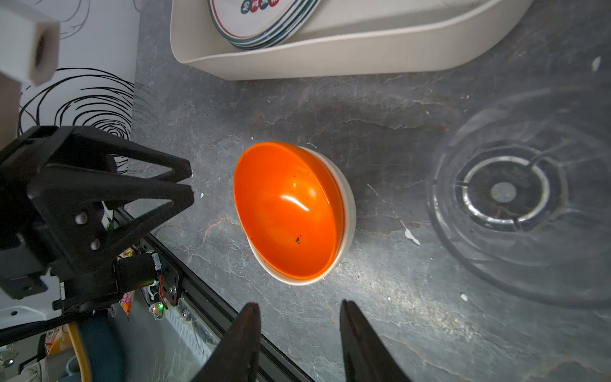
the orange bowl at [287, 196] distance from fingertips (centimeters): 11.9
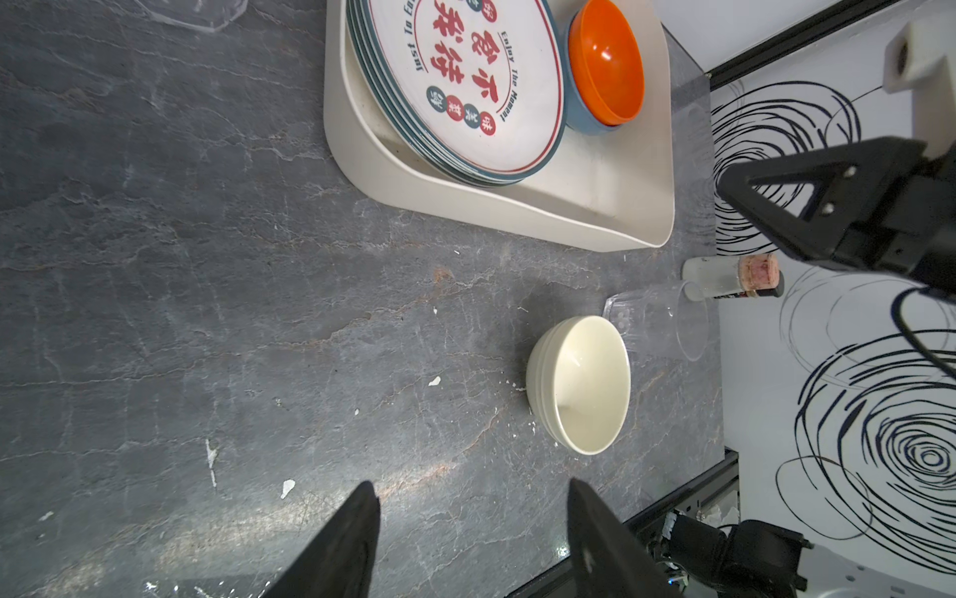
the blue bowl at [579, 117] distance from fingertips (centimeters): 36.0
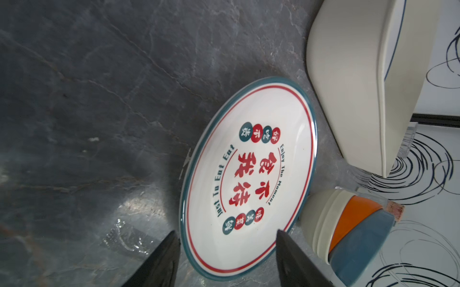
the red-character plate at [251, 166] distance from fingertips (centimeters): 9.1
